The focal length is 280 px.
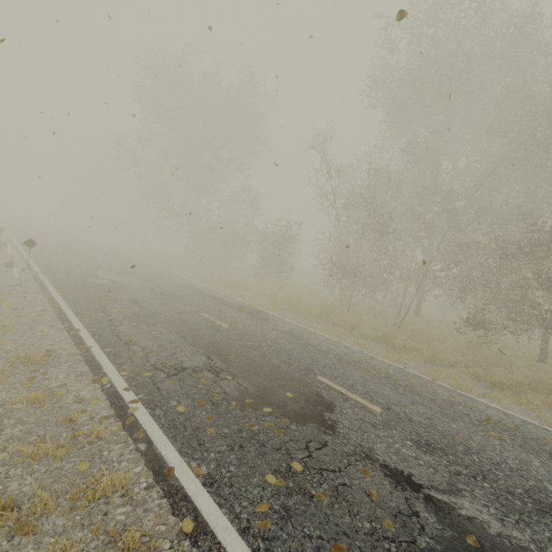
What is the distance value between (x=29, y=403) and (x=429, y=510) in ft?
18.5

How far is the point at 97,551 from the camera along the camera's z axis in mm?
2471

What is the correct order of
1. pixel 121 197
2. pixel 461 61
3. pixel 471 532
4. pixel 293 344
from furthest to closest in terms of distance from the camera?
pixel 121 197 > pixel 461 61 > pixel 293 344 > pixel 471 532

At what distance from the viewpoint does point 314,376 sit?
630 cm

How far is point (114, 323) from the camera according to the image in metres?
7.35

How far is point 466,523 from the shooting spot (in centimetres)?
319

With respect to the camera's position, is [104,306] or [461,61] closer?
[104,306]

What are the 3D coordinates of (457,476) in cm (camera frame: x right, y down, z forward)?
(258, 285, 393)

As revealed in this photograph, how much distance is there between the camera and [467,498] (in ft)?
11.7

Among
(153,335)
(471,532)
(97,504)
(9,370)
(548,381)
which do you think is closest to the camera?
(97,504)

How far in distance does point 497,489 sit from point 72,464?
5.55 metres

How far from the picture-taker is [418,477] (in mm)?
3773

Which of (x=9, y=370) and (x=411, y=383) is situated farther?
(x=411, y=383)

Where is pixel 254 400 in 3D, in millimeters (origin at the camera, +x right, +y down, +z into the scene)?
(-392, 2219, 4914)

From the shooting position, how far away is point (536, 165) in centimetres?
1165

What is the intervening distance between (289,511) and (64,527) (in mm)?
2187

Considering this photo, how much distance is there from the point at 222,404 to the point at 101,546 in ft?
7.39

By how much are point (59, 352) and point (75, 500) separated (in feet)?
12.5

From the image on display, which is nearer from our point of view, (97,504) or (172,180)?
(97,504)

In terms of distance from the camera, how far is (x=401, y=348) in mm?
10859

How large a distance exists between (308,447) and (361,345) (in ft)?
22.7

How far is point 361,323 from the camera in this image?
12.6 meters

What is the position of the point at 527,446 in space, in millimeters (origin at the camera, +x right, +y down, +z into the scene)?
(4693, 3180, 5152)
